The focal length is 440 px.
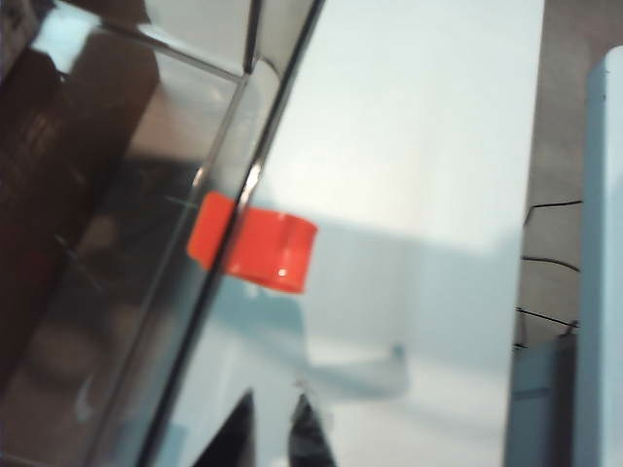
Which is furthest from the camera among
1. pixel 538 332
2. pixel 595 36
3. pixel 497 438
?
pixel 595 36

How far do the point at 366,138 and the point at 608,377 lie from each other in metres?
0.184

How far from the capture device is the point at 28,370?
0.177 meters

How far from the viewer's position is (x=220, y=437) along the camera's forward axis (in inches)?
3.20

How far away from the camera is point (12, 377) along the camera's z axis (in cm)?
17.5

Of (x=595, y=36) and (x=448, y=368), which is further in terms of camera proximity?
(x=595, y=36)

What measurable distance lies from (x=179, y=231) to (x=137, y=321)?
45 mm

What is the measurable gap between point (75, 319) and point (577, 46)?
1.731 metres

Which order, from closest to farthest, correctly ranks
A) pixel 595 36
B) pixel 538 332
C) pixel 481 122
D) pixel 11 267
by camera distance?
pixel 11 267, pixel 481 122, pixel 538 332, pixel 595 36

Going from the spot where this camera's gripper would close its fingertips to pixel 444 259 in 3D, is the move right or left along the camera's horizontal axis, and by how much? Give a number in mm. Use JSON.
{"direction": "right", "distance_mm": 76}

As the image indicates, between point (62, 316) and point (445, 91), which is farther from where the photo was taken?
point (445, 91)

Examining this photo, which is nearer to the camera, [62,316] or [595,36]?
[62,316]

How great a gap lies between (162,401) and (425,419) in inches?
4.67

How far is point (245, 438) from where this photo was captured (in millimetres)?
82

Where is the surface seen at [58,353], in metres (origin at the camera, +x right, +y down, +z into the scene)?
(-0.107, 0.049, 0.182)

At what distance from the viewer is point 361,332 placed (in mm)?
214

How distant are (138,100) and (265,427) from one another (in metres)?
0.166

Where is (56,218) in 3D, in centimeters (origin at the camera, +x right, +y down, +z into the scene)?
(-10.8, -0.7, 18.3)

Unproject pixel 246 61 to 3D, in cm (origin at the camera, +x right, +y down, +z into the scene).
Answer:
(-4.1, -9.7, 24.7)

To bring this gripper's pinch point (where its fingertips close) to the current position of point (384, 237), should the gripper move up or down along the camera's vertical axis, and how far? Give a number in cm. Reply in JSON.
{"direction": "up", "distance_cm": 3.6}

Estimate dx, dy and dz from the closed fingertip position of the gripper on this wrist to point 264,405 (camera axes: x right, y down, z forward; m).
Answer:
(-0.015, 0.037, 0.099)

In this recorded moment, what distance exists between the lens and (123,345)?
188mm

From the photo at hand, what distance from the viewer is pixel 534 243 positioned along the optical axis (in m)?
1.167

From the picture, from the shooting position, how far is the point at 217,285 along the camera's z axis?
0.205 m

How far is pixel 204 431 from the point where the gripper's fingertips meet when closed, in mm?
108

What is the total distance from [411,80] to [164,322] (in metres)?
0.197

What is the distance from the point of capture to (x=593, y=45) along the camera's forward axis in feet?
4.884
